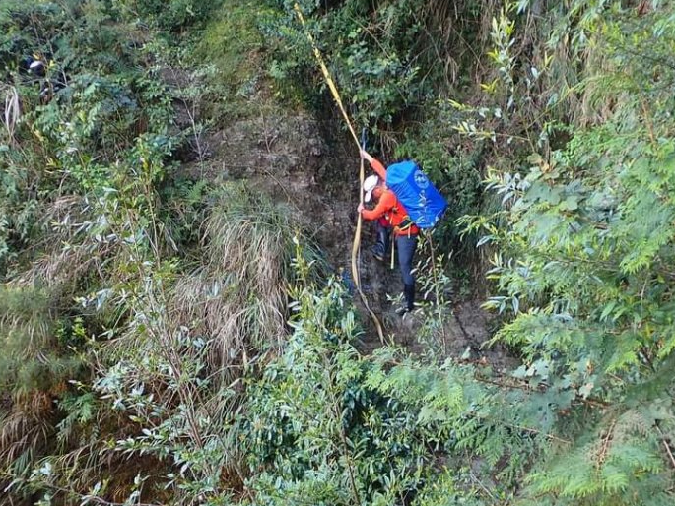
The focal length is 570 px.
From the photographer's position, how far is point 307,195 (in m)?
5.77

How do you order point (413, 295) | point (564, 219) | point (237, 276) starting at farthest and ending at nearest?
1. point (413, 295)
2. point (237, 276)
3. point (564, 219)

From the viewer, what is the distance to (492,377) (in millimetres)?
2348

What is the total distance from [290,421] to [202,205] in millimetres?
2334

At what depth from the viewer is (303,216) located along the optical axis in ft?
18.1

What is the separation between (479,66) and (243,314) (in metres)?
3.65

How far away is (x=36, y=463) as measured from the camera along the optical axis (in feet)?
13.5

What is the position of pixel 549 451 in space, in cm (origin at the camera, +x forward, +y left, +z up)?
(204, -78, -73)

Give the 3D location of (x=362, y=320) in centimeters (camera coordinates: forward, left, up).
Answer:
(514, -23, -61)

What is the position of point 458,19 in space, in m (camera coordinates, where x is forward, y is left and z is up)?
(5.95, -1.28, 2.46)

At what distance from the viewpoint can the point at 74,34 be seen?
5679 millimetres

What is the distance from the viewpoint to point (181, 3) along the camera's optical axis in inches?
260

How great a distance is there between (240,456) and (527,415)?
2.29 m

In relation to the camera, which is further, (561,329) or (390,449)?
(390,449)

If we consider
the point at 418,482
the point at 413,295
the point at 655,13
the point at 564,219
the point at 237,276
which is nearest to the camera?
the point at 564,219

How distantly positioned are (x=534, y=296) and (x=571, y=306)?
0.44 metres

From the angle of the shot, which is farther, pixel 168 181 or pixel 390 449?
pixel 168 181

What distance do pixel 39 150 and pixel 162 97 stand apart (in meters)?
1.19

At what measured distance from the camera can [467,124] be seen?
9.10 feet

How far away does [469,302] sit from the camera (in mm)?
5834

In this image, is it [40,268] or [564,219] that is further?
[40,268]

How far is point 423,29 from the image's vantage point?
607 cm

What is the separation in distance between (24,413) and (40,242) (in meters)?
1.47
